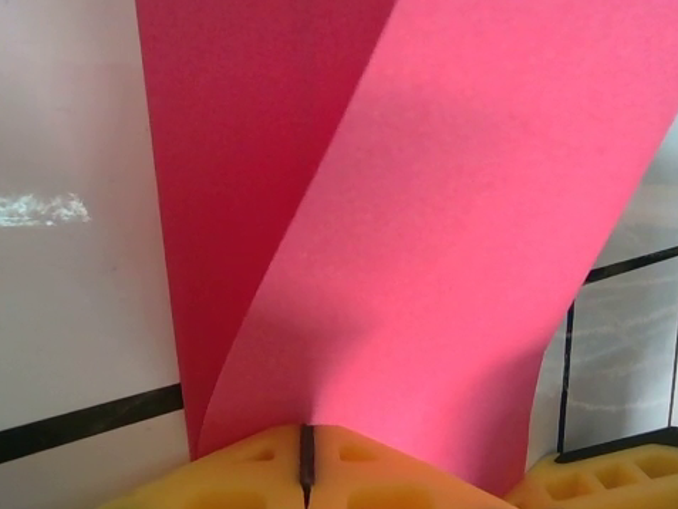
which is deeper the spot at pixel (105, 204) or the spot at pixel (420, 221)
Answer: the spot at pixel (420, 221)
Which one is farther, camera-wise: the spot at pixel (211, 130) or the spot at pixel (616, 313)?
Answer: the spot at pixel (616, 313)
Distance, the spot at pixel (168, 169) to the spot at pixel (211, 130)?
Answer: about 0.3 inches
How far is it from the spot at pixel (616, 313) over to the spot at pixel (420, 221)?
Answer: about 4.4 inches
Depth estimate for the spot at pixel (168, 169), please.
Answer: about 2.9 inches
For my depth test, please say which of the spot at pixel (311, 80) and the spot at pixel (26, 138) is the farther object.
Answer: the spot at pixel (311, 80)
